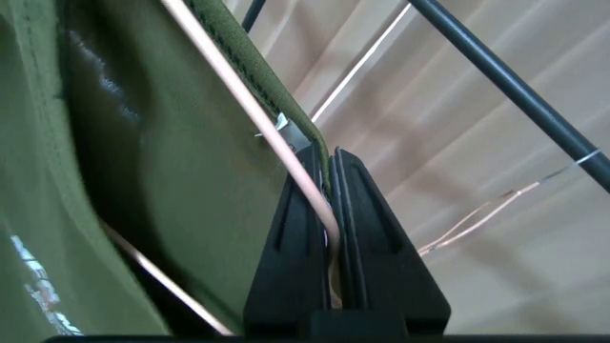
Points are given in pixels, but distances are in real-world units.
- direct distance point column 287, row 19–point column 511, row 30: 43.6 cm.
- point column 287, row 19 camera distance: 69.5 cm.
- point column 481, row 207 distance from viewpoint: 65.2 cm.
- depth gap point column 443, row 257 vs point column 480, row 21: 21.3 cm.
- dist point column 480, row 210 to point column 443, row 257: 16.1 cm.
